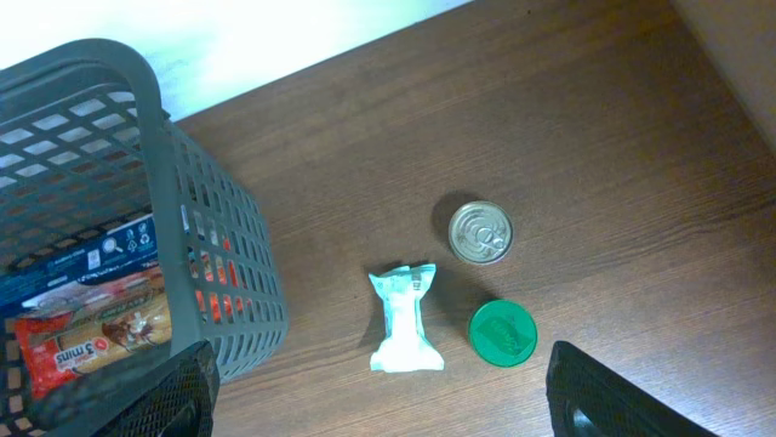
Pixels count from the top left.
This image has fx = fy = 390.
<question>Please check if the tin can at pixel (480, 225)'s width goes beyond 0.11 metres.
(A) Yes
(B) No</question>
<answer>(B) No</answer>
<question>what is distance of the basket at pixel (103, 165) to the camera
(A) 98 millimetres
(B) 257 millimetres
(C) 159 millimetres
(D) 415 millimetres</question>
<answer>(D) 415 millimetres</answer>
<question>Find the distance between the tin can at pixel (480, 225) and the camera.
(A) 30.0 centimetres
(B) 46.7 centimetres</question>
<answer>(B) 46.7 centimetres</answer>
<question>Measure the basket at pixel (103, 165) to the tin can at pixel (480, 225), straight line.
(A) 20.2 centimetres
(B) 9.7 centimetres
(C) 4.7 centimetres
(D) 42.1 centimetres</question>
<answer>(D) 42.1 centimetres</answer>
